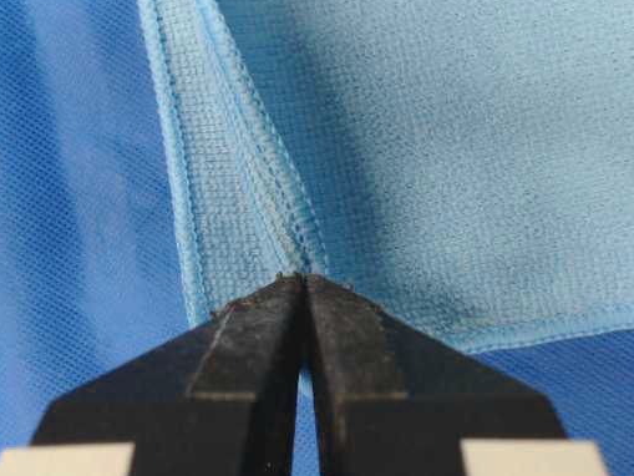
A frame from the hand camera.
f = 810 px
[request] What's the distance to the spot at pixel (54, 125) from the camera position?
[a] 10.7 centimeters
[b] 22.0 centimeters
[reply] b
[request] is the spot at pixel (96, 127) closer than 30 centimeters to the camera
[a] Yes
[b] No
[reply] a
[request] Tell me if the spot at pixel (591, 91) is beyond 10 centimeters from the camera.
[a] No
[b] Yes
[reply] b
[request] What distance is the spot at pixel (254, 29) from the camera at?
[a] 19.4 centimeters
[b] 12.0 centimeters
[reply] a
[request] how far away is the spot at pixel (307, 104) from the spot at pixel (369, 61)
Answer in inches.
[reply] 0.7 inches.
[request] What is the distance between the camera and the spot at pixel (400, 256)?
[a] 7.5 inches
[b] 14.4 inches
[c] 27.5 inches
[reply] a
